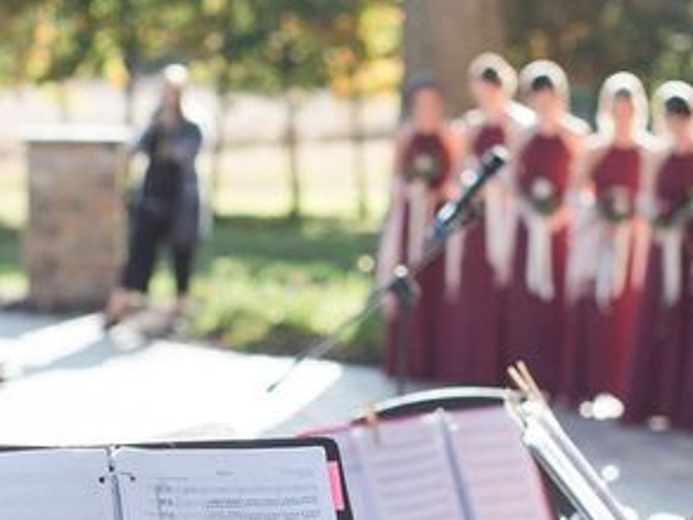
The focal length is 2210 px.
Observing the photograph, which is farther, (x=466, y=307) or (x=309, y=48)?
(x=309, y=48)

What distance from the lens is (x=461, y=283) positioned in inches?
547

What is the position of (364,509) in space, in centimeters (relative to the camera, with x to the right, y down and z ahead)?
(4, 55, 486)

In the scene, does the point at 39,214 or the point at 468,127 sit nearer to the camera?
the point at 468,127

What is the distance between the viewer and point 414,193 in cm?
1389

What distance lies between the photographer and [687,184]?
12.0 meters

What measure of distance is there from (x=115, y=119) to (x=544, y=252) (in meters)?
29.8

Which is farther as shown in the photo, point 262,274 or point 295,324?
point 262,274

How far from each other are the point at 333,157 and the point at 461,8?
889 inches

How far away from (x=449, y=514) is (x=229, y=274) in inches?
599

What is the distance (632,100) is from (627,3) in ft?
52.9

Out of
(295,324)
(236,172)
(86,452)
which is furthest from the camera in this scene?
(236,172)

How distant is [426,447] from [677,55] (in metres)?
23.7

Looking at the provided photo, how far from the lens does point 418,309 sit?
14.3 meters

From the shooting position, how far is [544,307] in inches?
526

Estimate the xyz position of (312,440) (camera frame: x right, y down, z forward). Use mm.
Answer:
(-52, 273, 3334)

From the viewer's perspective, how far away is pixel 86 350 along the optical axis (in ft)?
53.2

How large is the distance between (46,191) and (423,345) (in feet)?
18.0

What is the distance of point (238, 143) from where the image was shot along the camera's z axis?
4186 centimetres

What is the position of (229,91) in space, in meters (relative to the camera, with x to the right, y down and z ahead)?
(-1.60, -2.30, 30.23)

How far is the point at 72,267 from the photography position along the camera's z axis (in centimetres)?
1878

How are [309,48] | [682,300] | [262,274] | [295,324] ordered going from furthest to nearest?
[309,48], [262,274], [295,324], [682,300]

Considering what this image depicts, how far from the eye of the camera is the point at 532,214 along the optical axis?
43.1 ft
